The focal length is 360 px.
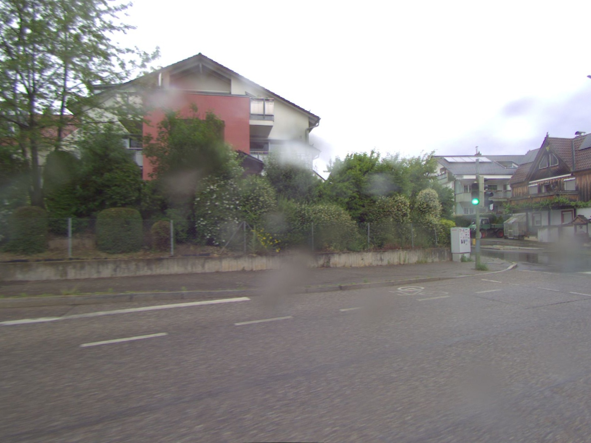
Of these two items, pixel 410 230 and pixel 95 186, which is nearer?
pixel 95 186

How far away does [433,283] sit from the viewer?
30.1ft

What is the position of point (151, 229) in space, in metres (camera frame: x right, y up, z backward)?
(-4.14, -0.23, -10.37)

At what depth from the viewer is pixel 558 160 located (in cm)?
3356

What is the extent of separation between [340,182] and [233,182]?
4.80m

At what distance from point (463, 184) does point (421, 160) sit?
34.2 metres

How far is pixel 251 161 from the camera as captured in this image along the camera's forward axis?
1400cm

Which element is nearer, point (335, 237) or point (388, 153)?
point (335, 237)

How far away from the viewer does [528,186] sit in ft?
121

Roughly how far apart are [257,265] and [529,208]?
114 feet

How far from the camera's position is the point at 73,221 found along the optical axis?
1016 cm

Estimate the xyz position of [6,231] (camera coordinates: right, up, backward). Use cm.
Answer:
(-761, -24, -938)

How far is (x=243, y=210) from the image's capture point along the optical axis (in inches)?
466

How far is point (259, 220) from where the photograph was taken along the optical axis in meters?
12.0

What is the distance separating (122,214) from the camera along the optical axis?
9.90 meters

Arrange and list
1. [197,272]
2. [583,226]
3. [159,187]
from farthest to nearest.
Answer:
[583,226] > [159,187] > [197,272]

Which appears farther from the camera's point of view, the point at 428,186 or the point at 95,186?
the point at 428,186

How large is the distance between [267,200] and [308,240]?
2.02m

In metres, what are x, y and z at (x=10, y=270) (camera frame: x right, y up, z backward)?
(-6.50, -1.08, -8.14)

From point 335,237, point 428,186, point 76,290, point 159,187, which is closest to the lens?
point 76,290

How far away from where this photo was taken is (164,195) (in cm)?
1137

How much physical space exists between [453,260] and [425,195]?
3.15 meters

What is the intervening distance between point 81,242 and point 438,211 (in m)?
16.5
